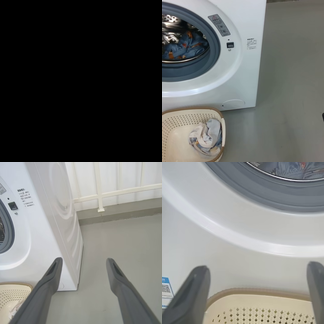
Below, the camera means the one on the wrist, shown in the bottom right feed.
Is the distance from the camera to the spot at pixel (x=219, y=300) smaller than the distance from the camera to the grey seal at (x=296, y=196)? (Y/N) N
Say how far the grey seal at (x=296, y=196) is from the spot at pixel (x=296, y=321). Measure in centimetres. 25.7 cm or so.
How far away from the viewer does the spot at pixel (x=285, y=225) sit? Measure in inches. The depth is 15.0 in.
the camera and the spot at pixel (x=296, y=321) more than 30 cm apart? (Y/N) Y
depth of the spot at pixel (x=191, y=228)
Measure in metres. 0.380 m.
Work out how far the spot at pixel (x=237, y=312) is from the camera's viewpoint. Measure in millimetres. That's 482 mm.
